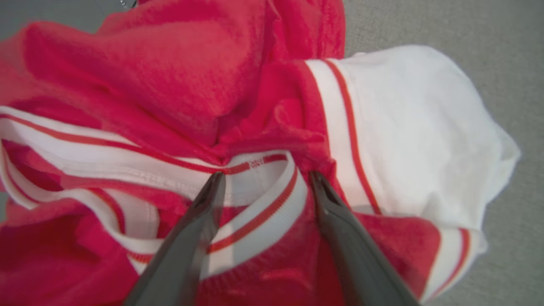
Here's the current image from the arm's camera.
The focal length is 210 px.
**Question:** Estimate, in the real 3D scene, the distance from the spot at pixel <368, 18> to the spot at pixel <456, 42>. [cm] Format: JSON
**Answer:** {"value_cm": 6.6}

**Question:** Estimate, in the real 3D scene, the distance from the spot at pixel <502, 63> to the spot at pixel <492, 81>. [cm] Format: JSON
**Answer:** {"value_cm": 2.0}

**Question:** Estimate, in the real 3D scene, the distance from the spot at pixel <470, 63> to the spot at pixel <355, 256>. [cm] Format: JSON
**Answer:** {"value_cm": 16.8}

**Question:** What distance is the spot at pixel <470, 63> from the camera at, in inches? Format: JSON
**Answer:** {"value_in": 5.5}

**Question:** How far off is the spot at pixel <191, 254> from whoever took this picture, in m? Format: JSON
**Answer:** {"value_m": 0.065}

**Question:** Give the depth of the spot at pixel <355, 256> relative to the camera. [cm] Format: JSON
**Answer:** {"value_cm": 6.3}

